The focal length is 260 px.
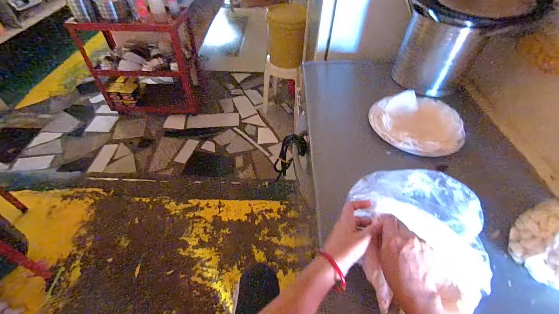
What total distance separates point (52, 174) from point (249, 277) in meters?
1.448

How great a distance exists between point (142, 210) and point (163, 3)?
50.27 inches

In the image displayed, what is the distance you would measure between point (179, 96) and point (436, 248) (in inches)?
79.82

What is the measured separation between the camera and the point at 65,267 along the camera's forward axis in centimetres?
122.2

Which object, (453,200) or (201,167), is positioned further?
(201,167)

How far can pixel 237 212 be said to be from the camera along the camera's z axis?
1470mm

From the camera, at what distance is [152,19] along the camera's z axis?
164.8cm

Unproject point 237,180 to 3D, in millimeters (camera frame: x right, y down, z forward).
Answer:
(-268, 152, 1654)

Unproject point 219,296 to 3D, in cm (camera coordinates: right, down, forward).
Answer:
(-26.9, 63.1, 117.5)

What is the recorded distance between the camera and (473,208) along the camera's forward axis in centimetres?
49.1

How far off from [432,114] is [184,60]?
172.1 centimetres

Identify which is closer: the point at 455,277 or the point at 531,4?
the point at 455,277

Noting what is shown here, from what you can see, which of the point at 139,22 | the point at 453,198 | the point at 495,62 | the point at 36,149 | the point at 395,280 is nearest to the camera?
the point at 395,280

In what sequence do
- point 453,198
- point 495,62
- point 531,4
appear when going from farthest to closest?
point 495,62, point 531,4, point 453,198

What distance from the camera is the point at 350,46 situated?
3.421 ft

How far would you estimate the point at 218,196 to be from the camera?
1570 mm

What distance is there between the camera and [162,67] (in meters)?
1.886

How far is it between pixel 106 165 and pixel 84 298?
89.7cm

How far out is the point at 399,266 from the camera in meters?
0.372

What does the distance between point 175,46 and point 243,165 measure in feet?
3.109

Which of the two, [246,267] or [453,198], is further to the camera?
[246,267]

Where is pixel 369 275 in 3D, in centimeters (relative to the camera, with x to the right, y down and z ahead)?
(14.0, 18.4, 40.4)

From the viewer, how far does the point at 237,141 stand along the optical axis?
1871 millimetres
